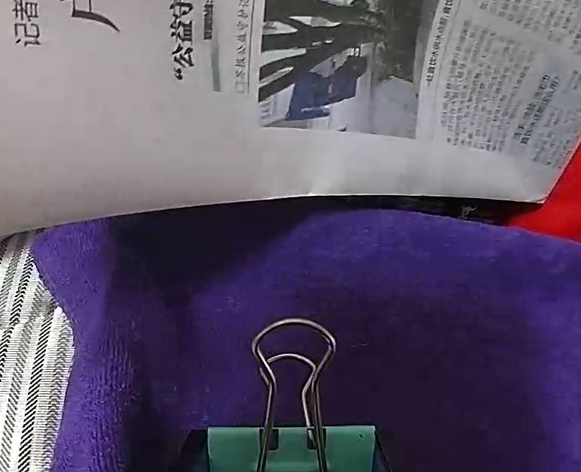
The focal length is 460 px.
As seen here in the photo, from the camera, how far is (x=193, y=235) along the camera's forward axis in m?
0.155

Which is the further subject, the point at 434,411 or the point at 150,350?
the point at 434,411

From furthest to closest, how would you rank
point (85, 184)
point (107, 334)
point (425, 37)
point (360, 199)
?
point (360, 199)
point (425, 37)
point (107, 334)
point (85, 184)

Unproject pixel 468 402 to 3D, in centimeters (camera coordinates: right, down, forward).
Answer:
(7.0, 6.2, 16.0)

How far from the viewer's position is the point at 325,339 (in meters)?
0.162

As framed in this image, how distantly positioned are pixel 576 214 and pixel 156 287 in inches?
8.05

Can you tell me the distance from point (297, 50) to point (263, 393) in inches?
4.29

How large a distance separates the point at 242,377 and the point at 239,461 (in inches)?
1.82

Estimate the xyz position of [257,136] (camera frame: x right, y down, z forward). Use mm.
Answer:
(-9, -29, 131)

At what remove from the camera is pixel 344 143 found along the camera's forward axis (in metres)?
0.148

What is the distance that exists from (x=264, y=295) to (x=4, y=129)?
0.363 feet

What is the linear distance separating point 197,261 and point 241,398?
48 millimetres

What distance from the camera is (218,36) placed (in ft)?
0.384

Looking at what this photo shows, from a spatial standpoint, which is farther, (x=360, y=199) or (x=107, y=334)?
(x=360, y=199)

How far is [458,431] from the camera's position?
0.151 meters

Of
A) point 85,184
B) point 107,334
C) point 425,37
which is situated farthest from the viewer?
point 425,37

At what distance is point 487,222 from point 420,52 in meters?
0.089

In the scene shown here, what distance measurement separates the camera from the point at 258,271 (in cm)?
16.3

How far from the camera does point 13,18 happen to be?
0.237ft

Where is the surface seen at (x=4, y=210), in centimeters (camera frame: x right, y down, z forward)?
(-5.2, -0.7, 7.3)

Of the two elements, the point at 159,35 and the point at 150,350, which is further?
the point at 150,350

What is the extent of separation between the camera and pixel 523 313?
0.647ft

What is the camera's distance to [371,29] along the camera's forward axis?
5.41 inches
